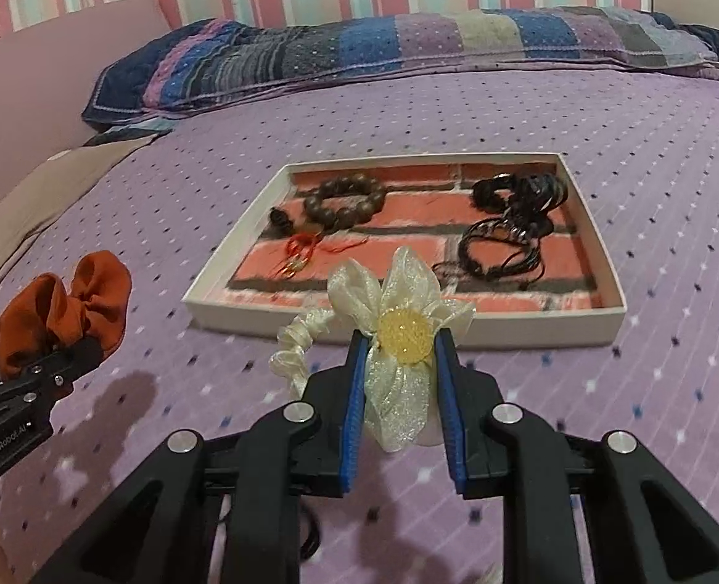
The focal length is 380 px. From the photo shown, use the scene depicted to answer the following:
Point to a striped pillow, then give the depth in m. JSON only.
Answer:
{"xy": [398, 47], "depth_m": 0.838}

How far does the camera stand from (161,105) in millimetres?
1010

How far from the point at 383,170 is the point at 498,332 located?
0.875 feet

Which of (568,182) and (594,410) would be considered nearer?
(594,410)

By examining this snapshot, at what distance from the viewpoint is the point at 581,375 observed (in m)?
0.216

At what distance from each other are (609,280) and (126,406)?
1.262 ft

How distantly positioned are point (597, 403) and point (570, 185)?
0.742ft

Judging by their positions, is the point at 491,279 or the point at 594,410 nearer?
the point at 594,410

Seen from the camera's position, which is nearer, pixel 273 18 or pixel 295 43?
pixel 295 43

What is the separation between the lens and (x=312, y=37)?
935mm

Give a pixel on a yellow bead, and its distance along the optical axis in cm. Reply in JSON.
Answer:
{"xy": [398, 324], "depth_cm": 11.7}

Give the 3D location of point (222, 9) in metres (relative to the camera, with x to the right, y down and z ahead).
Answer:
(-0.672, -1.257, 1.312)

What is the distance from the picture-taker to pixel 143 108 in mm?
1031

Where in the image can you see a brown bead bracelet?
[345, 204]

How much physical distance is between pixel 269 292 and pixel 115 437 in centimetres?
18.9

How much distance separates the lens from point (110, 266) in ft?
0.619

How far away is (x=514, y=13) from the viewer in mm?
865

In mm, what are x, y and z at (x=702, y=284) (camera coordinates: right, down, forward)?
(296, 4, 232)

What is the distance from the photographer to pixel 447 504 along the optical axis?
0.586ft

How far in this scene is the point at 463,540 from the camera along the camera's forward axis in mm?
161
